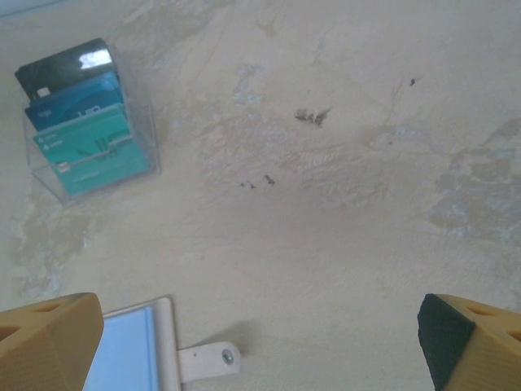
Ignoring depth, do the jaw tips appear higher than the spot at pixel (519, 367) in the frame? Yes.
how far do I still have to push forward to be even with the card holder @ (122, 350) 9.8 centimeters.
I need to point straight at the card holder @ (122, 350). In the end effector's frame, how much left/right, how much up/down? 10.9 centimeters to the left, 15.1 centimeters down.
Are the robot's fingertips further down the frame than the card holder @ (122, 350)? No.
